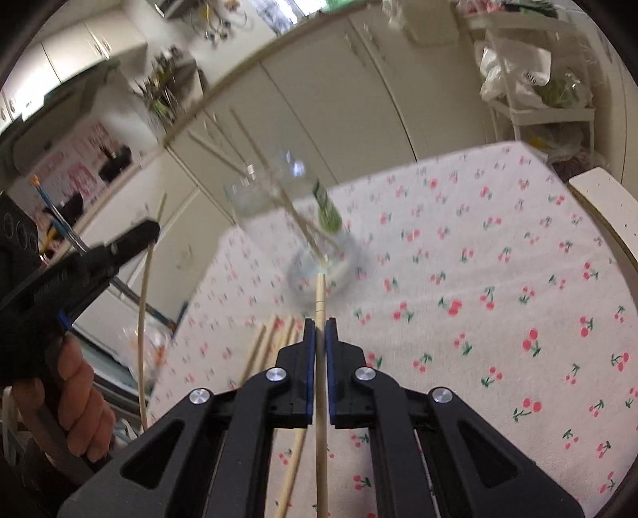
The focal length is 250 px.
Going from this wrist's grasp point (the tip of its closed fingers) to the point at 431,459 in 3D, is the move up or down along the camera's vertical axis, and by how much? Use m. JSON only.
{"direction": "down", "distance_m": 0.018}

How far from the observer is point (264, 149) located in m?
1.013

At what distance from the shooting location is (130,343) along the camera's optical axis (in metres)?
0.600

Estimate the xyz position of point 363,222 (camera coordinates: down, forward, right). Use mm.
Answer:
(-50, 269, 48)

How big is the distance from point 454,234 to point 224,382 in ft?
0.864

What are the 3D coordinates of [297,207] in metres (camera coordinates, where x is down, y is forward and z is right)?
(-0.049, 0.195, -0.019)

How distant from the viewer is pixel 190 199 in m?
1.223

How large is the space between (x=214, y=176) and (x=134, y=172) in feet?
1.522

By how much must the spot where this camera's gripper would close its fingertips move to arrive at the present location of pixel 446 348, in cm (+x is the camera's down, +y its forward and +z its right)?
(1.8, 1.4, 8.2)

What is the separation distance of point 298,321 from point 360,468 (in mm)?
141

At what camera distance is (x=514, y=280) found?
140mm

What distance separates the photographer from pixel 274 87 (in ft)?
2.482

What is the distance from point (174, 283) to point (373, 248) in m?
1.185

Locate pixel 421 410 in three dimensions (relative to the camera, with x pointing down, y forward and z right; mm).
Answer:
(44, 61, 31)

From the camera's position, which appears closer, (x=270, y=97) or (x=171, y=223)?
(x=270, y=97)

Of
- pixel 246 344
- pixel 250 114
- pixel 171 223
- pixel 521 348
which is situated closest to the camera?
pixel 521 348

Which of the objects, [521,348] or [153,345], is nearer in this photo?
[521,348]

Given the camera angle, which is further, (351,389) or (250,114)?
(250,114)

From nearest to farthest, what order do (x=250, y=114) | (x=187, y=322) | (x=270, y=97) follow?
(x=187, y=322)
(x=270, y=97)
(x=250, y=114)

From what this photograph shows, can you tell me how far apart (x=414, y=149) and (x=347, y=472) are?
1012 millimetres

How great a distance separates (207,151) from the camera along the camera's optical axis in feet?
3.502

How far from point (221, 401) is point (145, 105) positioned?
215.9 cm

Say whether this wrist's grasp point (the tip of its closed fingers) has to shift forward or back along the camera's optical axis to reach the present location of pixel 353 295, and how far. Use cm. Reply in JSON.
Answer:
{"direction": "forward", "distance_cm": 8.4}

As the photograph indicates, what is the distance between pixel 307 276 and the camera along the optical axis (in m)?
0.254

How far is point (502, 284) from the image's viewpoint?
0.144 metres

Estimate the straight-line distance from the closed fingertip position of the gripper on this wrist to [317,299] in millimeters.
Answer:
23

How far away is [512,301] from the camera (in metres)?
0.132
